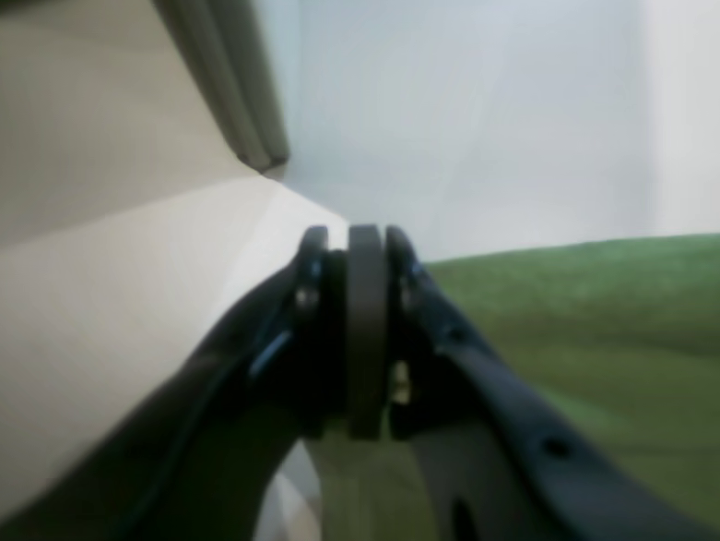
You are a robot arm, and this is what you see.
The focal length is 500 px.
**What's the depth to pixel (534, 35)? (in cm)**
From the lens, pixel (534, 35) is about 25.2 cm away.

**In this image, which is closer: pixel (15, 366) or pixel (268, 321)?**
Of pixel (15, 366) and pixel (268, 321), the shallower in depth is pixel (268, 321).

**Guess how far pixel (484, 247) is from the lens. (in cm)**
In this image, the depth of pixel (484, 247) is roughly 23.1 cm.

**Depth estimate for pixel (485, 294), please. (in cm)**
Looking through the camera, pixel (485, 294) is about 21.0 cm away.

